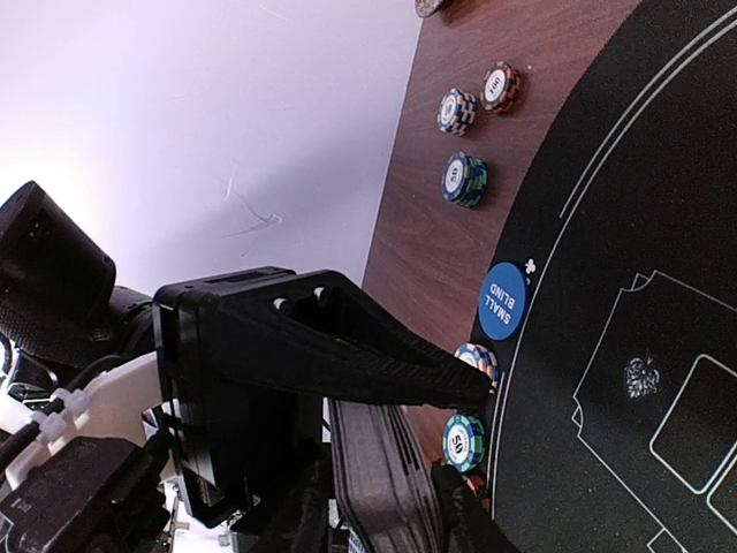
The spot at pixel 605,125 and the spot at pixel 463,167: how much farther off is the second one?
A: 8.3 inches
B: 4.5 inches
B
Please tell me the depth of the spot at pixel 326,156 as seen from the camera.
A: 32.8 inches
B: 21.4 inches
B
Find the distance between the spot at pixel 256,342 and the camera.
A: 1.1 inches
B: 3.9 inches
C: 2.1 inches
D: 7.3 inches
B
